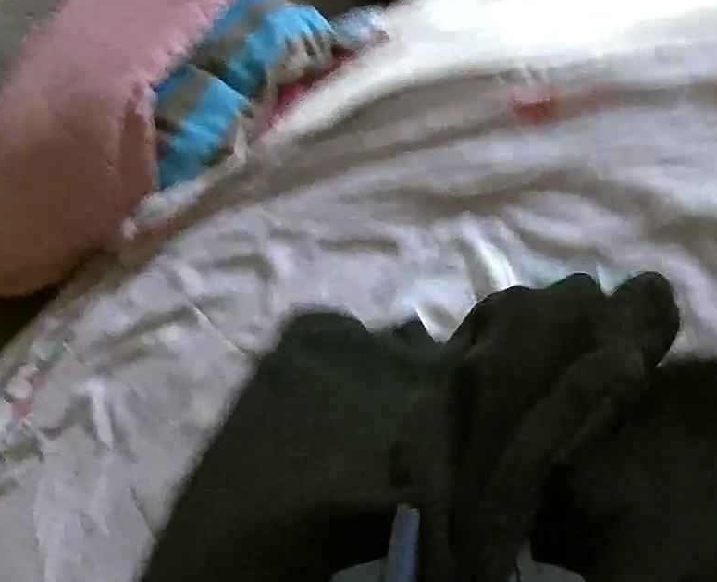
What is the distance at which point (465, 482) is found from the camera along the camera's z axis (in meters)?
0.135

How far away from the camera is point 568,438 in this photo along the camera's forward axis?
5.43 inches

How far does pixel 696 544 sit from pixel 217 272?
1.440 ft

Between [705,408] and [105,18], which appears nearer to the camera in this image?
[705,408]

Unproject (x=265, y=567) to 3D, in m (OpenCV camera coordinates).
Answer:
(-0.034, 0.091, 0.174)

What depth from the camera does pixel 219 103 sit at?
72.8cm

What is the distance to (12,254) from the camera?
2.297ft

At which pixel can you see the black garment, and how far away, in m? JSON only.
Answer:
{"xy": [658, 477], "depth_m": 0.145}

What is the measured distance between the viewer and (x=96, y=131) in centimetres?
64.2

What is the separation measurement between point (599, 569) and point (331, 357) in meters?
0.158

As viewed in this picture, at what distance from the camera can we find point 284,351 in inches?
10.90

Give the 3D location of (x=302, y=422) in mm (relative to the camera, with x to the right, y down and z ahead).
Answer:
(-24, 53, 230)

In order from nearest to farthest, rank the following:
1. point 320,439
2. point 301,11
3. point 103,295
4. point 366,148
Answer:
point 320,439, point 366,148, point 103,295, point 301,11

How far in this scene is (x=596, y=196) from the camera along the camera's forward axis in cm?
30.8

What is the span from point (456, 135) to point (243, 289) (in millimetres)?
209

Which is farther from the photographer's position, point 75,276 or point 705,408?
point 75,276

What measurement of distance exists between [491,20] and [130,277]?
64.1cm

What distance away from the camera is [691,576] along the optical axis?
4.65 inches
